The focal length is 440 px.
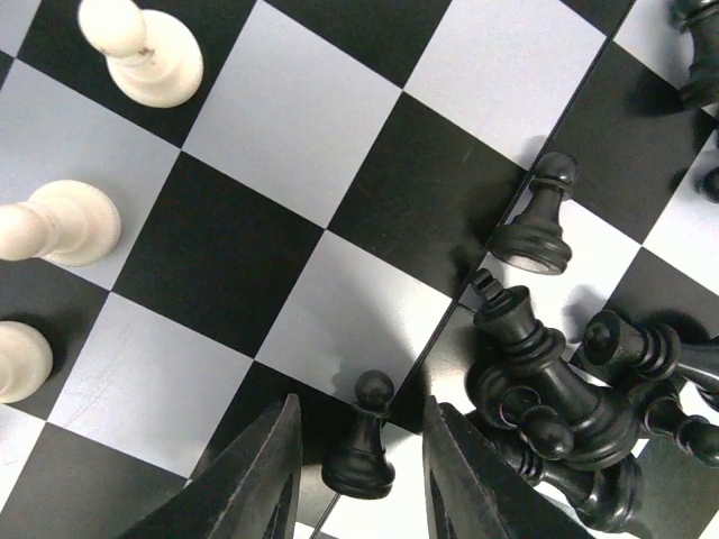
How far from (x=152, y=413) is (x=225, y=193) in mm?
49

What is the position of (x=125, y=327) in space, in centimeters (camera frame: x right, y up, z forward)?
(-4.8, -1.1, 8.9)

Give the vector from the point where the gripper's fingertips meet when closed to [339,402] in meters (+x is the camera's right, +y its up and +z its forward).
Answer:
(-0.005, 0.004, 0.001)

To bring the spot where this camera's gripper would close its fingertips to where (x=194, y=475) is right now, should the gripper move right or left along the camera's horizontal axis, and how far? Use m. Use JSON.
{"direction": "left", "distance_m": 0.037}

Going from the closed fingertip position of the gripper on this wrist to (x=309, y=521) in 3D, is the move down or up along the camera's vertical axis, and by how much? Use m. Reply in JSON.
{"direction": "down", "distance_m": 0.025}

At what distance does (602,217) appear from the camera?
9.7 centimetres

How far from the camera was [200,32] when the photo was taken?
8.0 cm

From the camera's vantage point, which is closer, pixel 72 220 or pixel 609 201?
pixel 72 220

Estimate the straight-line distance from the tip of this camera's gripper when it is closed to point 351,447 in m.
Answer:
0.006

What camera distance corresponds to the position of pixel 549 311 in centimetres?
9.9

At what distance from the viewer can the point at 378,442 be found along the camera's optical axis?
9.6 centimetres

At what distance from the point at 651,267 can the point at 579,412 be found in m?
0.039

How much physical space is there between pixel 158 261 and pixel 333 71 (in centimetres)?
5.0

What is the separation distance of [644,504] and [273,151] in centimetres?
12.6

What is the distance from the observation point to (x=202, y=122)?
8.3cm

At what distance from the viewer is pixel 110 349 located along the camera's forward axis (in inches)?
3.51

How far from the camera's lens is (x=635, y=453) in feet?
0.360

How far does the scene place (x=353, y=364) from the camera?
0.096 meters

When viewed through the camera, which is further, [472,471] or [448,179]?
[448,179]

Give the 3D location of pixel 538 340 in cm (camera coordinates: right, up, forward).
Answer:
(3.6, -1.4, 8.8)

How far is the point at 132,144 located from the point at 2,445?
68 millimetres

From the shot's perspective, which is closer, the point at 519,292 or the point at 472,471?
the point at 472,471

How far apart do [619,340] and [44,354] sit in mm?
115

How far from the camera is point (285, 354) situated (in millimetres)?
94

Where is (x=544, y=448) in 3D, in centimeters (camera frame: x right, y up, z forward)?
(3.4, -3.2, 8.0)
